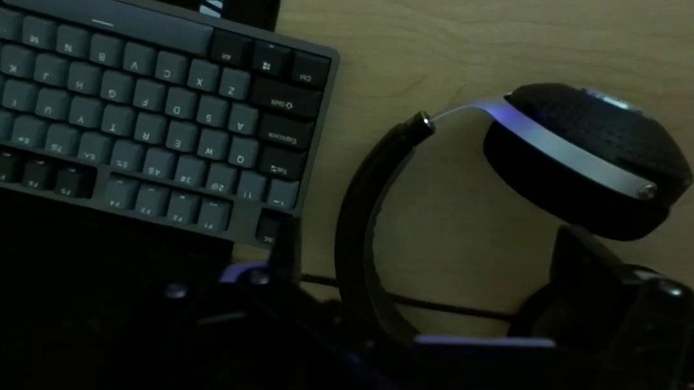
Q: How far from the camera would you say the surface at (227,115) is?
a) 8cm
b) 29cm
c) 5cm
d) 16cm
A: b
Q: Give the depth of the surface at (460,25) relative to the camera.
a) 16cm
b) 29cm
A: b
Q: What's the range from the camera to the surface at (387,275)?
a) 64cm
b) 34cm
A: b
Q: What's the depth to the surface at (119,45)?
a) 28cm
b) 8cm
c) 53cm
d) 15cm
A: a
